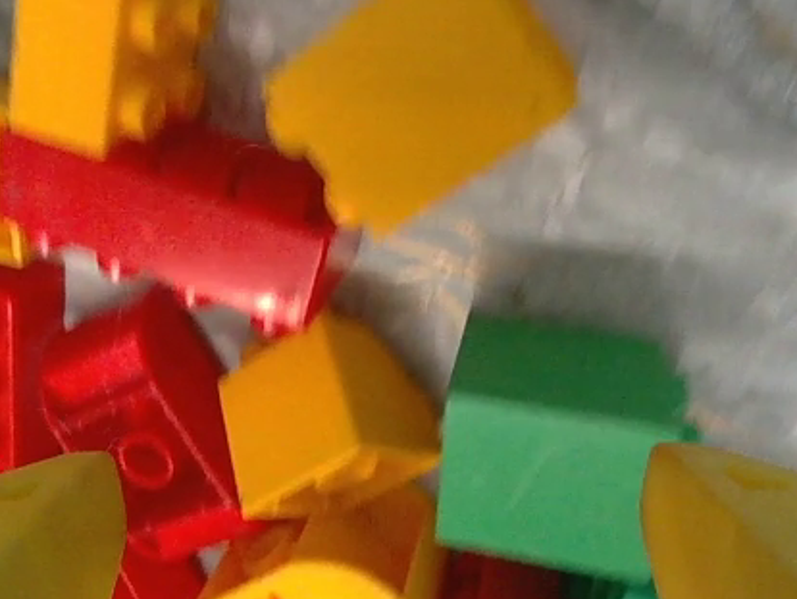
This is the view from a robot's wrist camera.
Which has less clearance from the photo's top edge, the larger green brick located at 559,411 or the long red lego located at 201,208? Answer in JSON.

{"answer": "the long red lego"}

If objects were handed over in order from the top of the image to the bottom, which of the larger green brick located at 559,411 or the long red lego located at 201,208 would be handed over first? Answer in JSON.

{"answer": "the long red lego"}

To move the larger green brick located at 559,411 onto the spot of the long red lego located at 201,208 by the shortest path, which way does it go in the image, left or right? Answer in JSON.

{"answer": "left"}

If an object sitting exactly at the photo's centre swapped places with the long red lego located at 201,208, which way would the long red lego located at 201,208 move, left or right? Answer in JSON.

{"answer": "right"}

